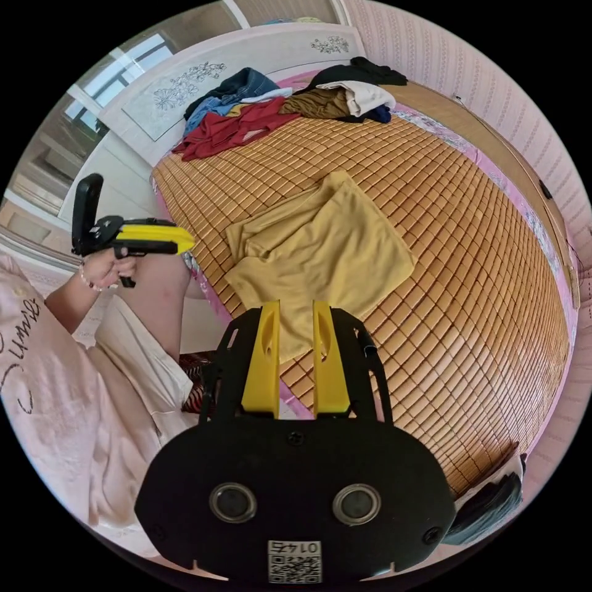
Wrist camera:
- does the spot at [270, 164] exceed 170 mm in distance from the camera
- Yes
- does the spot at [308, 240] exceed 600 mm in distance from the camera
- No
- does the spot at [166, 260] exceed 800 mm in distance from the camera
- No
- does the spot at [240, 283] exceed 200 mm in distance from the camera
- Yes
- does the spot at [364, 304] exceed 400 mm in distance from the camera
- No
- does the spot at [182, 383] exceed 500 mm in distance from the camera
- No
